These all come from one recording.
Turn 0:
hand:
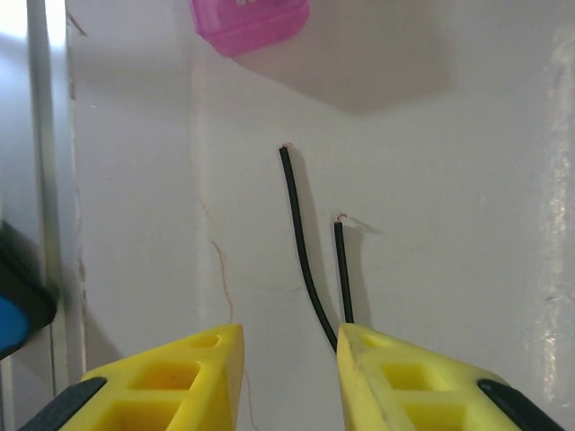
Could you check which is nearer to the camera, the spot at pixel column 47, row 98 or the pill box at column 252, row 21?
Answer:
Going with the pill box at column 252, row 21.
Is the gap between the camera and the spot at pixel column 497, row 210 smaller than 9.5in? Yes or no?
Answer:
yes
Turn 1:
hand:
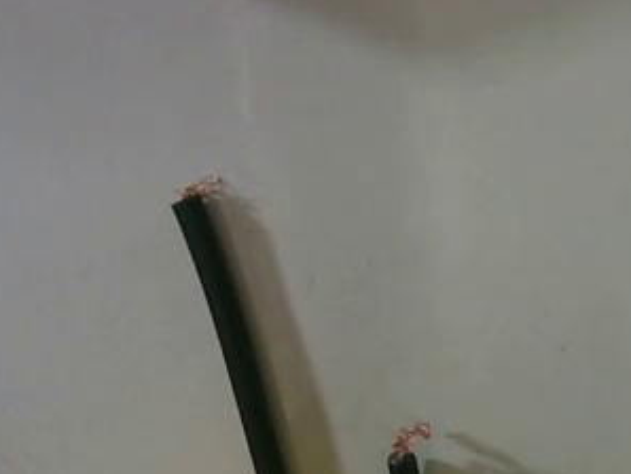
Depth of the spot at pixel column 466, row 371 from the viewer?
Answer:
Its depth is about 3.4in.
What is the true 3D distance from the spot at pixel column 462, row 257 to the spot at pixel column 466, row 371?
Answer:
I get 0.5in.
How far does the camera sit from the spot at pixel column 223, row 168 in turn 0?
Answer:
It's roughly 5.7in from the lens.
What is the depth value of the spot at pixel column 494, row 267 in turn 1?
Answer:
It's roughly 3.4in from the lens.
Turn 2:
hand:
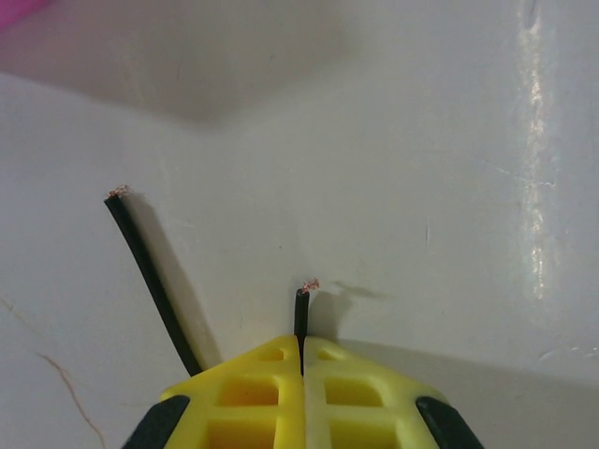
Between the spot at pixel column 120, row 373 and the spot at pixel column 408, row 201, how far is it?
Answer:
About 3.5in apart.
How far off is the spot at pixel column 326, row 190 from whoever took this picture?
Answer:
3.3in or so.
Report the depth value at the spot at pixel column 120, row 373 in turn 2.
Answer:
Its depth is about 3.9in.
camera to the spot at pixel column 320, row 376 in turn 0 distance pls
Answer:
It's 5.7in away.
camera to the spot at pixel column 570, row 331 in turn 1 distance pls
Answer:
Roughly 3.3in.
